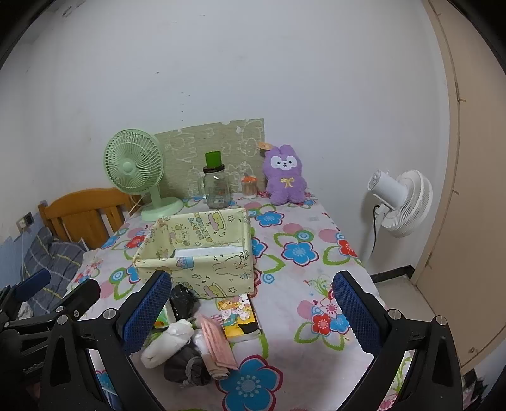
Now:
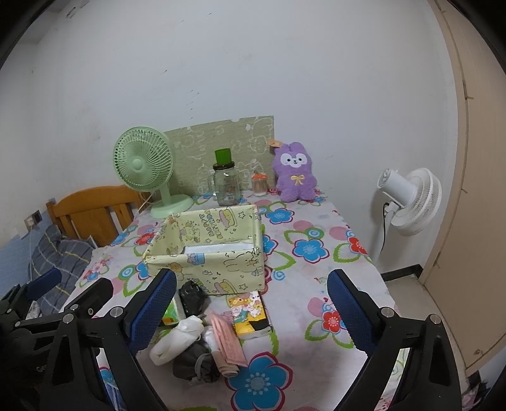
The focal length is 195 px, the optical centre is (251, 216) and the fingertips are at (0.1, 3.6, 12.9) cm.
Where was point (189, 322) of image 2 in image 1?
[179, 326]
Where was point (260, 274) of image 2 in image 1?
[249, 278]
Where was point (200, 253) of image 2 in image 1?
[189, 257]
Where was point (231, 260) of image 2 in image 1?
[220, 264]
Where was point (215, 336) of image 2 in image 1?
[205, 340]
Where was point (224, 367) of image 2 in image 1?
[214, 370]
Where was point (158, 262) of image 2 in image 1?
[148, 266]
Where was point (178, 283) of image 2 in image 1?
[172, 285]
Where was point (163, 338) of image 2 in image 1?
[154, 341]
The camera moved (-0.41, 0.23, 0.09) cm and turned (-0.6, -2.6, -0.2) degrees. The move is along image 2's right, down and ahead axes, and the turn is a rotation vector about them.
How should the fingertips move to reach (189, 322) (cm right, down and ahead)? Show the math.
In image 1: (179, 326)
Lens distortion: too large to triangulate
Estimated depth ≈ 21.5 cm
Right of the camera ≈ -7.9 cm
Down from the camera ≈ 13.6 cm
From the fingertips = (right, down, depth) - fingertips = (-7.9, 13.6, 21.5) - (0.1, 3.6, 12.9) = (-8.0, 10.0, 8.6) cm
Between the fingers? no
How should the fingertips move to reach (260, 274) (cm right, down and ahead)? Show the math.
In image 1: (249, 278)
Lens distortion: small
Corrected for the turn = (249, 278) rotated by (0.6, 2.6, 0.2) degrees = (258, 276)
Parallax in x = 258 - 260 = -2 px, too small to triangulate
Estimated depth ≈ 29.8 cm
Right of the camera ≈ 1.4 cm
Down from the camera ≈ 9.2 cm
From the fingertips = (right, down, depth) - fingertips = (1.4, 9.2, 29.8) - (0.1, 3.6, 12.9) = (1.3, 5.6, 16.9) cm
Between the fingers? no
